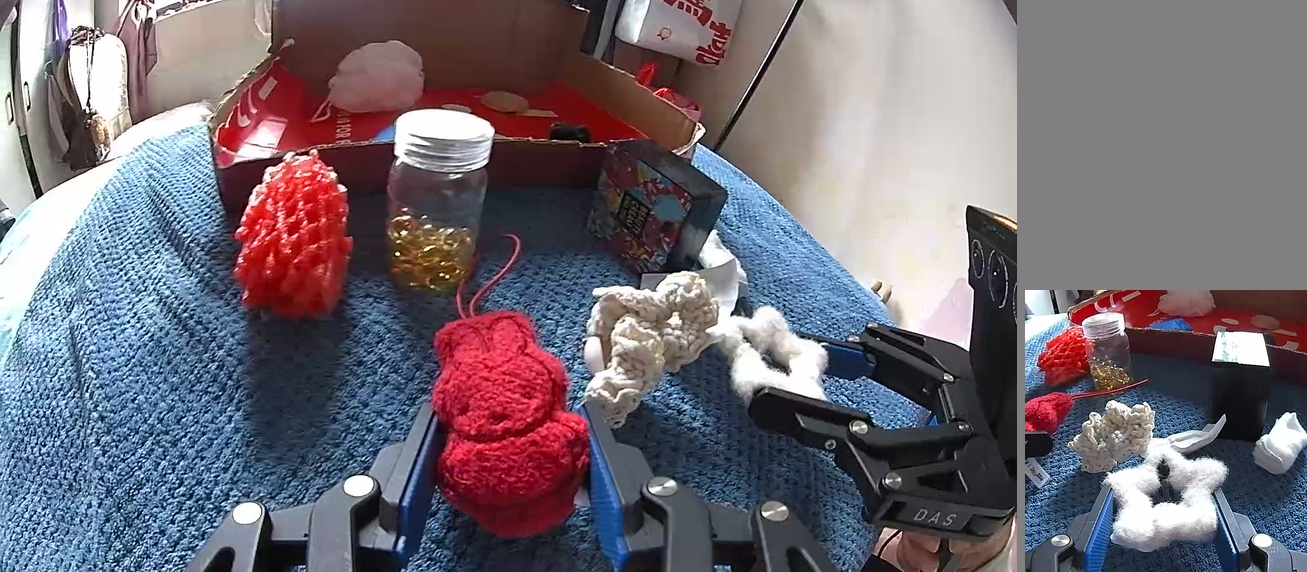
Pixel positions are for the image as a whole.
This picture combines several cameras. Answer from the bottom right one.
Q: Which sits in front relative to the camera, point (1289, 436) or the fluffy white wool tuft near (1165, 503)?
A: The fluffy white wool tuft near (1165, 503).
Q: Estimate the camera's range to point (1142, 301). Give it in cm.
A: 44.0 centimetres.
Q: what depth is point (1165, 457) at
Give it in cm.
A: 13.2 centimetres.
Q: Checking: how far is point (1197, 564) from the fluffy white wool tuft near (1165, 503), in cm?
A: 4.6 centimetres.
Q: What's the depth to point (1197, 564), in cm?
A: 12.0 centimetres.
Q: What distance separates point (1145, 356) from the camera, in cm?
A: 30.0 centimetres.
